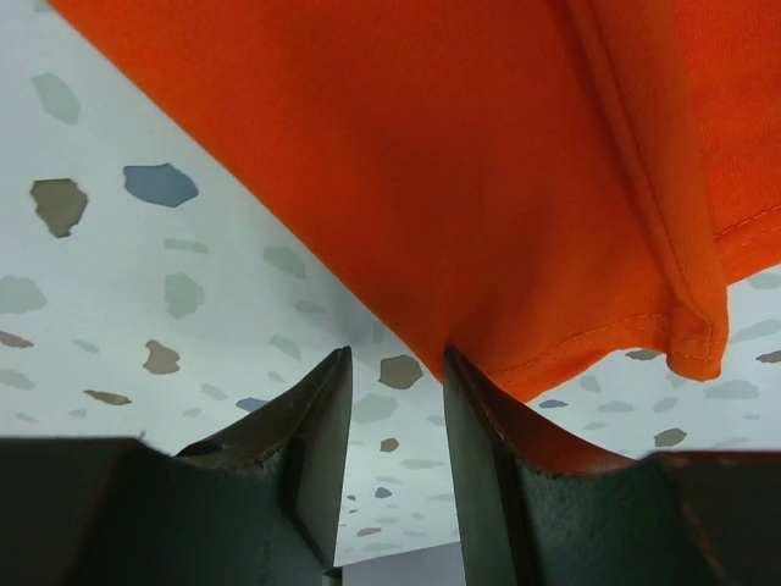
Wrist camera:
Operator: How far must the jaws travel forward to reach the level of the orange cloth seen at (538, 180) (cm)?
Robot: 1.0 centimeters
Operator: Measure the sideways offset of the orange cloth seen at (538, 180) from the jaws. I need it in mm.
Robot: Right by 33 millimeters
